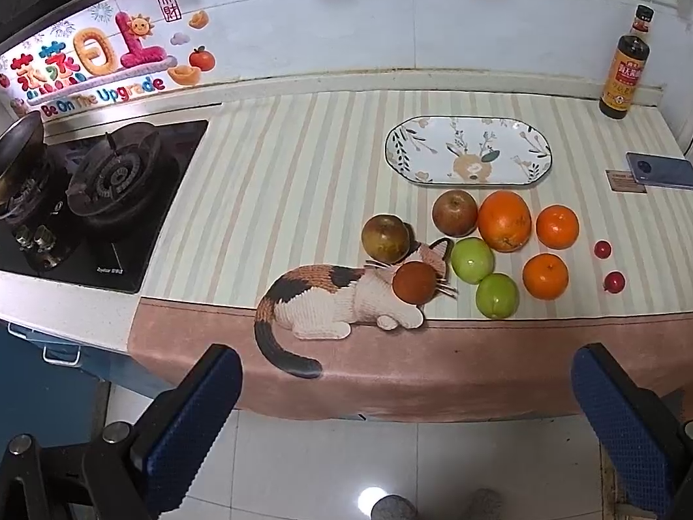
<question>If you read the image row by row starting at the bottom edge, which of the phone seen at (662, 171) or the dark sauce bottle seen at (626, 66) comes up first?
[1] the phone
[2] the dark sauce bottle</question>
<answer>1</answer>
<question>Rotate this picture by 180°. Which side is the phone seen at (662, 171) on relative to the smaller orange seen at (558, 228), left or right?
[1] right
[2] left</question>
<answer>2</answer>
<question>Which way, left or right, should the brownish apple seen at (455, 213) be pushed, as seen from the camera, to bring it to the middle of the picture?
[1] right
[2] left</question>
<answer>2</answer>
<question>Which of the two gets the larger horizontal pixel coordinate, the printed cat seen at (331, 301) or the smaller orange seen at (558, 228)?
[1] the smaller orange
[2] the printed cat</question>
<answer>1</answer>
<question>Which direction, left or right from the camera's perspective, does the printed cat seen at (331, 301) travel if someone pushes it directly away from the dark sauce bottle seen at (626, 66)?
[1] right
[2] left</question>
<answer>2</answer>
